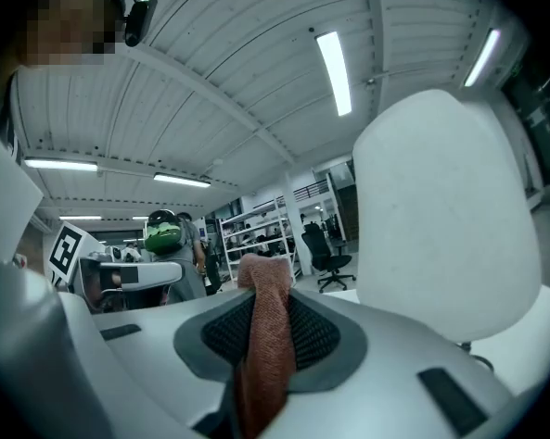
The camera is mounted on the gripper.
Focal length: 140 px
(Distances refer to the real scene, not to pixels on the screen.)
The point at [256, 171] and the point at [266, 154] sit about 77 centimetres from each other.
The point at [339, 107] appears at a camera distance of 148 centimetres.
Out of the point at [256, 171] and the point at [251, 159], closest to the camera is the point at [251, 159].
